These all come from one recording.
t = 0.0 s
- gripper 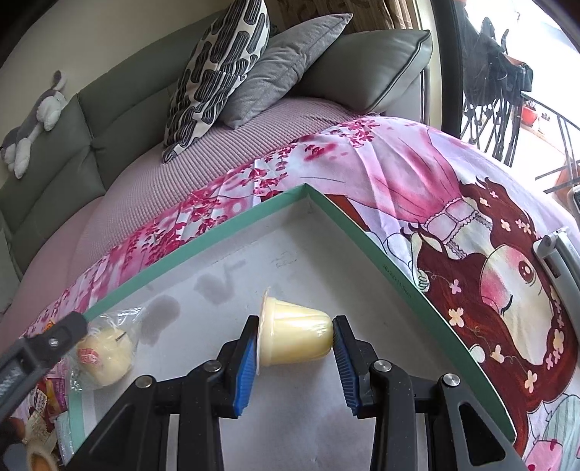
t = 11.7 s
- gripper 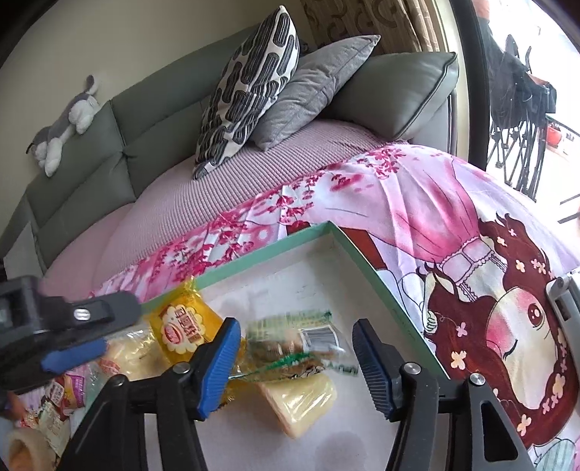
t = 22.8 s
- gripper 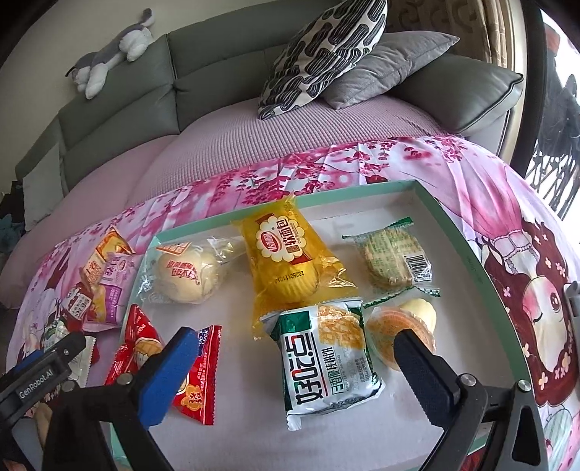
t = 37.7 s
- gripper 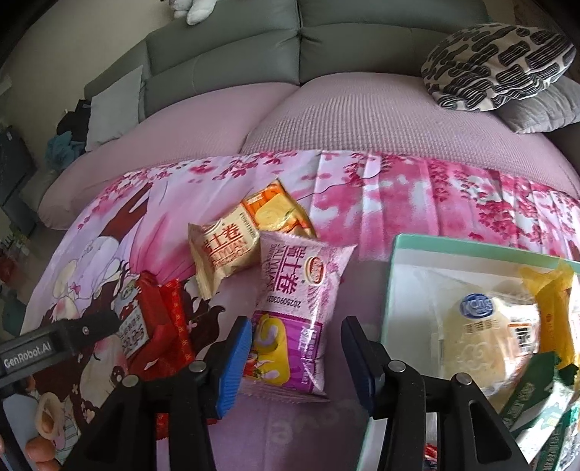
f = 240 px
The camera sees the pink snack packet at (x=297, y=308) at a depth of twelve centimetres.
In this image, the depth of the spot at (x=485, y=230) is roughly sixteen centimetres.
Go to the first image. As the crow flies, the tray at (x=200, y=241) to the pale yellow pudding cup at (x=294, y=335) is twelve centimetres.
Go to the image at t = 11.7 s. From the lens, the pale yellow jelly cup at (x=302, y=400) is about ten centimetres away.
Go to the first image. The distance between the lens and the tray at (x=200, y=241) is nineteen centimetres.
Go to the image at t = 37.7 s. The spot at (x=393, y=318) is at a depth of thirteen centimetres.
